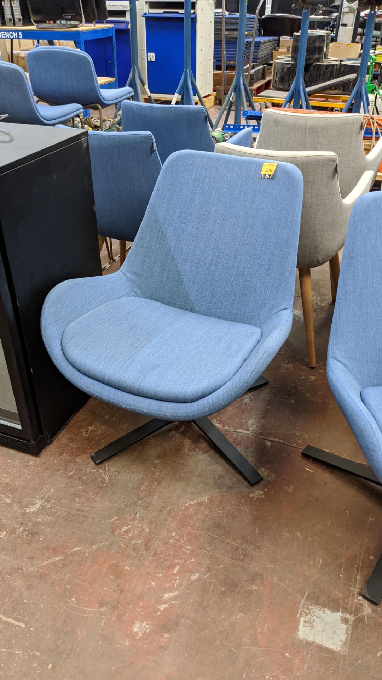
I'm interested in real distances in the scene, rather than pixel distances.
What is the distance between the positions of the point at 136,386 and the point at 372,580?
78cm

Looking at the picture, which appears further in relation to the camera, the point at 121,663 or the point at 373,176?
the point at 373,176

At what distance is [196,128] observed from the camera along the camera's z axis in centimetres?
261

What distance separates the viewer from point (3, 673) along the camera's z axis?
1091mm

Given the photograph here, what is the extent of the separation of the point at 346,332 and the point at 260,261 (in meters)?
0.35

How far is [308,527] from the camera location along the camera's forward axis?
1.40 meters

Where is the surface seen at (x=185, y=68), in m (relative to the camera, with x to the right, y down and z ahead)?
(-0.06, -2.57, 4.64)

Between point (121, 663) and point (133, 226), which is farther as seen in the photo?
point (133, 226)

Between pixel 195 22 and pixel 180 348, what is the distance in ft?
18.3

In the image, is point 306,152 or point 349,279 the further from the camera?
point 306,152

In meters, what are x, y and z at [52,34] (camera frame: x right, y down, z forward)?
(-1.31, -2.89, 4.63)

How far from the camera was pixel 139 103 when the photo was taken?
2664mm

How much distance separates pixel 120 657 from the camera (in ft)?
3.67

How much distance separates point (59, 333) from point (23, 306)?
0.42ft

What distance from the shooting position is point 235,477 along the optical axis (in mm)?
1555

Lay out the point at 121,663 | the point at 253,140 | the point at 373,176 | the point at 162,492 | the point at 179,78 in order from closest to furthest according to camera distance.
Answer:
the point at 121,663 → the point at 162,492 → the point at 373,176 → the point at 253,140 → the point at 179,78

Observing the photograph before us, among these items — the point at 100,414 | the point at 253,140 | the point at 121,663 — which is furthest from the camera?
the point at 253,140

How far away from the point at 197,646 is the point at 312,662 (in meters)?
0.26

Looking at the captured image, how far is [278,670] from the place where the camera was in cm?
110

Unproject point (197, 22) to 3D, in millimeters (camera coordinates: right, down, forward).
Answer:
(79, -3615, 5578)

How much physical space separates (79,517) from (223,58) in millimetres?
4794

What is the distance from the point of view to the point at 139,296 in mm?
1682

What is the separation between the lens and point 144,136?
1979 mm
